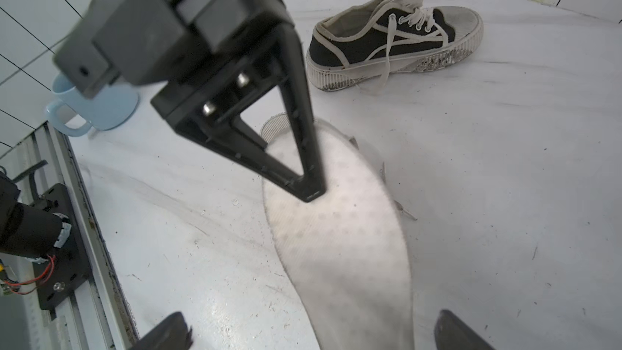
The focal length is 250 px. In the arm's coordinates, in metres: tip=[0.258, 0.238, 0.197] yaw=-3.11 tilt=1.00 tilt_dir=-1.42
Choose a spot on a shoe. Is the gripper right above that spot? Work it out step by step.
Shoe: pixel (405, 40)
Going straight down, the gripper lands at: (342, 335)
Gap right in the image ≈ 0.106 m
Gap up in the image ≈ 0.311 m
Image right, in the arm's axes = (cos(yaw), sin(yaw)) = (cos(-3.11), sin(-3.11)) = (-1.000, -0.032)
Image up, in the arm's axes = (-sin(yaw), cos(yaw)) = (0.032, -1.000)
Move = gap right · image right + gap up · image up = 0.106 · (-1.000, -0.032) + 0.311 · (0.032, -1.000) = (-0.096, -0.314) m
New position = tip + move = (0.258, 0.238) + (-0.096, -0.314) = (0.162, -0.076) m
Distance to move = √((-0.096)² + (-0.314)²) = 0.328 m
Lined up (within 0.02 m)? 0.328 ≥ 0.02, so no
